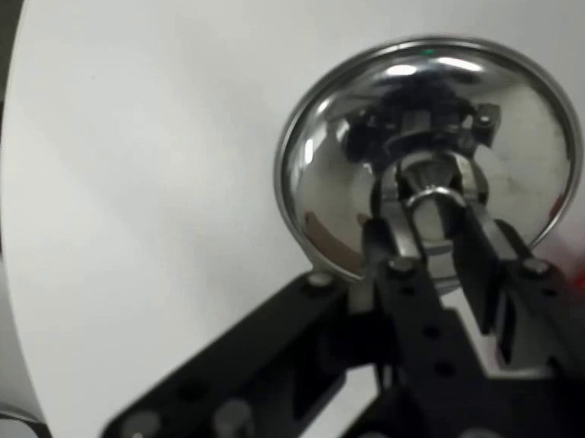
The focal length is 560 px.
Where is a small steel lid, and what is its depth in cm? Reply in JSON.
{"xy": [453, 89], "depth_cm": 18.0}
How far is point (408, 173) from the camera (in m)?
0.178
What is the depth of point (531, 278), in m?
0.125
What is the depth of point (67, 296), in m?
0.361
